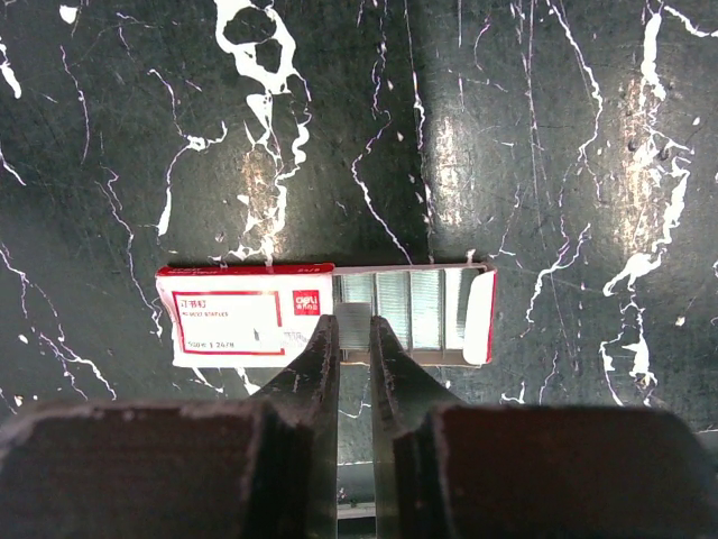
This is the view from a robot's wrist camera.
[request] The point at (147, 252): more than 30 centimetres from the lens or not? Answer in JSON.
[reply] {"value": false}
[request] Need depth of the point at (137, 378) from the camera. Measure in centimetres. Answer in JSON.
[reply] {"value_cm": 19.4}
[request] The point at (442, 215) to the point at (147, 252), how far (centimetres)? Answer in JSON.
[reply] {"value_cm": 11.6}
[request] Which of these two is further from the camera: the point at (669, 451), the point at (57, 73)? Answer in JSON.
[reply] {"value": "point at (57, 73)"}
